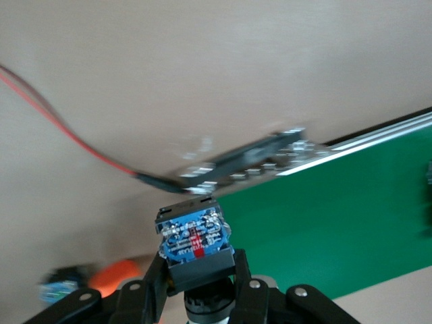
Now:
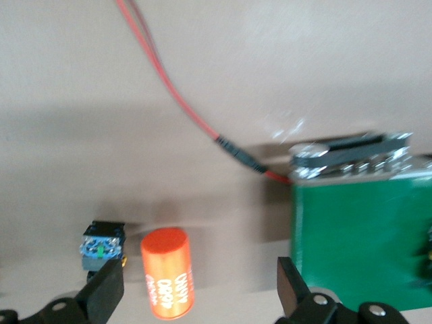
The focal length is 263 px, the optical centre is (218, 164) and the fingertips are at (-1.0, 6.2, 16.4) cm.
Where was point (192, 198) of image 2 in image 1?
[131, 229]
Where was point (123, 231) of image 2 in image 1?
[79, 273]
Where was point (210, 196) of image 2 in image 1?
[147, 224]
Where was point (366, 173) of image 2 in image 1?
[258, 176]
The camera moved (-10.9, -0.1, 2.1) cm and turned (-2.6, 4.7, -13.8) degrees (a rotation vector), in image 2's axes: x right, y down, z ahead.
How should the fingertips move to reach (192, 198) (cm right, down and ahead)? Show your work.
Same point in image 1: (131, 229)
Lens distortion: small
Corrected for the turn = (131, 229) rotated by (2.6, -4.7, 13.8) degrees = (95, 193)
Parallax in x = 95 − 192 = -97 px
Pixels from centre = 95 − 218 = -123 px
Depth = (focal length × move right − pixels from centre × move ahead) / parallax = (263 × (-10.9) − (-123) × 2.1) / (-97) = (-2866.7 − (-258.3)) / (-97) = -2608.4 / (-97) = 26.9 cm
Right of the camera = (x − centre x) × depth / focal length = (192 − 218) × 26.9 / 263 = -2.7 cm
Down from the camera = (y − centre y) × depth / focal length = (198 − 164) × 26.9 / 263 = 3.5 cm
Offset = (right, down, depth) − fingertips = (-2.7, 3.5, 26.9) − (-1.0, 6.2, 16.4) = (-1.7, -2.7, 10.5) cm
Is that point where the fingertips would close? no
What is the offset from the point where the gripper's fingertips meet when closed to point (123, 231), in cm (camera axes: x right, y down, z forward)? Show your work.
Same point in image 1: (79, 273)
Lens distortion: small
Corrected for the turn = (79, 273) rotated by (2.6, -4.7, 13.8) degrees = (31, 225)
Parallax in x = 31 − 123 = -92 px
Pixels from centre = 31 − 218 = -187 px
Depth = (focal length × move right − pixels from centre × move ahead) / parallax = (263 × (-10.9) − (-187) × 2.1) / (-92) = (-2866.7 − (-392.7)) / (-92) = -2474 / (-92) = 26.9 cm
Right of the camera = (x − centre x) × depth / focal length = (123 − 218) × 26.9 / 263 = -9.7 cm
Down from the camera = (y − centre y) × depth / focal length = (231 − 164) × 26.9 / 263 = 6.9 cm
Offset = (right, down, depth) − fingertips = (-9.7, 6.9, 26.9) − (-1.0, 6.2, 16.4) = (-8.7, 0.7, 10.5) cm
Is that point where the fingertips would close? no
